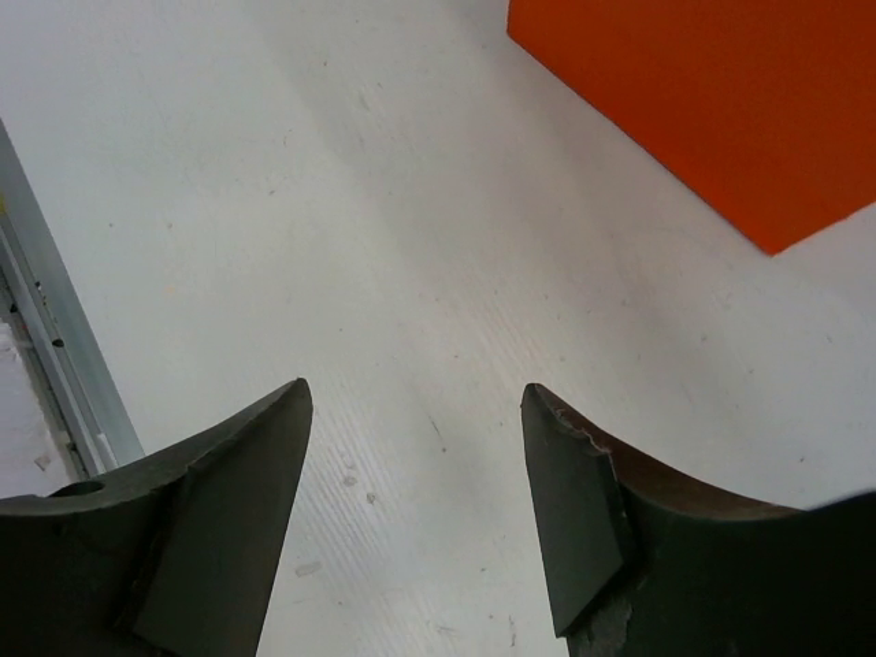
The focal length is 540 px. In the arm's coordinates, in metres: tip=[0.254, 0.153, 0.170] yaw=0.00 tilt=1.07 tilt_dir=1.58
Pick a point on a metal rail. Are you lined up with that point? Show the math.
Metal rail: pixel (55, 356)
Going straight down, the gripper lands at: (435, 415)
Error right in the image: about -0.230 m
Error up in the image: about 0.034 m
Image right, in the arm's axes = (cos(yaw), sin(yaw)) = (cos(0.00), sin(0.00)) = (1.000, 0.000)
Image up, in the arm's axes = (-sin(yaw), cos(yaw)) = (0.000, 1.000)
Move = error right * image right + error up * image up = -0.230 * (1.000, 0.000) + 0.034 * (0.000, 1.000) = (-0.230, 0.034) m
Target = tip + move = (0.254, 0.153) + (-0.230, 0.034) = (0.024, 0.187) m
Length of the move = sqrt((-0.230)^2 + 0.034^2) = 0.232 m
Lined up (within 0.02 m)? 0.232 >= 0.02, so no
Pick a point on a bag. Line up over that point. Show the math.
Bag: pixel (712, 96)
Going straight down, the gripper lands at: (435, 415)
Error right in the image: about 0.134 m
Error up in the image: about 0.149 m
Image right, in the arm's axes = (cos(yaw), sin(yaw)) = (cos(0.00), sin(0.00)) = (1.000, 0.000)
Image up, in the arm's axes = (-sin(yaw), cos(yaw)) = (0.000, 1.000)
Move = error right * image right + error up * image up = 0.134 * (1.000, 0.000) + 0.149 * (0.000, 1.000) = (0.134, 0.149) m
Target = tip + move = (0.254, 0.153) + (0.134, 0.149) = (0.388, 0.302) m
Length of the move = sqrt(0.134^2 + 0.149^2) = 0.200 m
Lined up already (within 0.02 m)? 0.200 >= 0.02, so no
